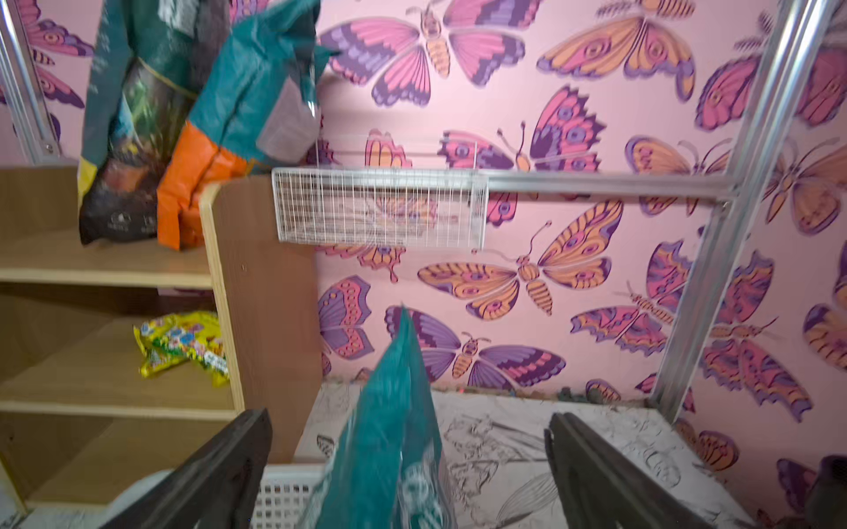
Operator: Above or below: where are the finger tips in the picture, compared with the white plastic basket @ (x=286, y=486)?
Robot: The finger tips appear above the white plastic basket @ (x=286, y=486) in the picture.
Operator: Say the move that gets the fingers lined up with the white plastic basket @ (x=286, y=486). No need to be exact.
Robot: That's 0.14 meters to the left and 0.27 meters down.
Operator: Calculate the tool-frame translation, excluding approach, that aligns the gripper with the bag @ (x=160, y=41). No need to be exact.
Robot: I'd say 0.23 meters to the left and 0.13 meters up.
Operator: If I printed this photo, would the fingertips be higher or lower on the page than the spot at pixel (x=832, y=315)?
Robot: In the photo, the fingertips appear lower than the spot at pixel (x=832, y=315).
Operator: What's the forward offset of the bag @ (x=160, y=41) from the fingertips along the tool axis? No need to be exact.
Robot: Around 0.27 meters forward.
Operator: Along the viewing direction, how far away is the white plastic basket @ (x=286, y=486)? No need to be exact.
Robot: Looks like 0.33 meters.
